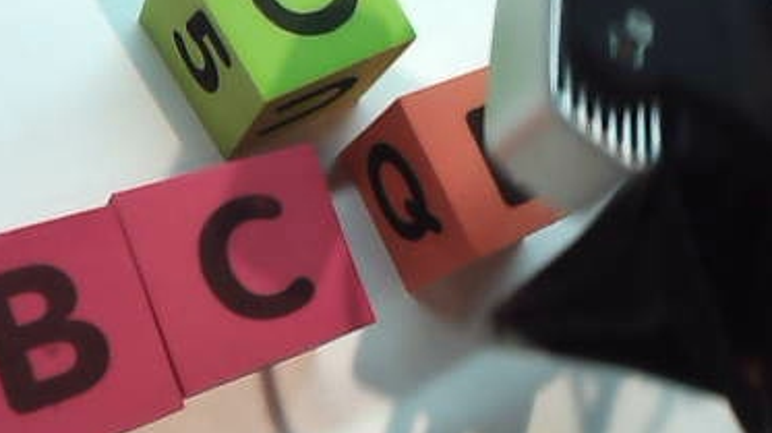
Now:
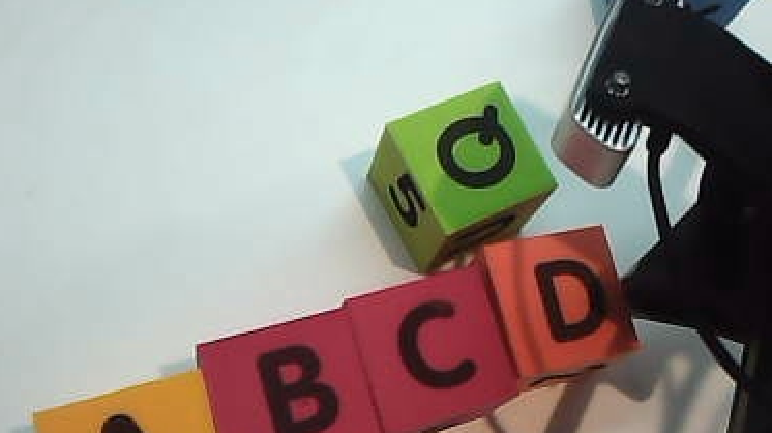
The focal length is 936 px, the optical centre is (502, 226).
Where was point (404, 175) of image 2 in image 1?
[197, 13]
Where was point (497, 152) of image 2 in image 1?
out of view
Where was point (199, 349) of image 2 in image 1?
out of view
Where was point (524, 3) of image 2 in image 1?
out of view
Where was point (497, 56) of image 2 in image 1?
out of view
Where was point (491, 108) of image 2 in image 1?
out of view
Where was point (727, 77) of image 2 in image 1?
moved
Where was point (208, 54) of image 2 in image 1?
out of view
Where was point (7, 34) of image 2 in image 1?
out of view
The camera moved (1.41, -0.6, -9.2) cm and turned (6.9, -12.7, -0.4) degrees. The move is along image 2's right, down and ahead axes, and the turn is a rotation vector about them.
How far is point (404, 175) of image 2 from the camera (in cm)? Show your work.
Same point in image 1: (197, 13)
Lens distortion: small
Without the rotation = (197, 13) rotated by (-6.9, 12.7, 0.4) degrees = (419, 135)
Disparity in y = 135 - 175 = -40 px
Pixels from centre = 135 - 226 = -91 px
Depth = (focal length · move down - pixels from centre · move ahead) / disparity = (936 · (-0.6) - (-91) · (-9.2)) / (-40) = (-561.6 - 837.2) / (-40) = -1398.8 / (-40) = 35.0 cm
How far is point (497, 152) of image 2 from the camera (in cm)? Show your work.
Same point in image 1: out of view, so can't triangulate
Depth by eye ≈ 36.3 cm
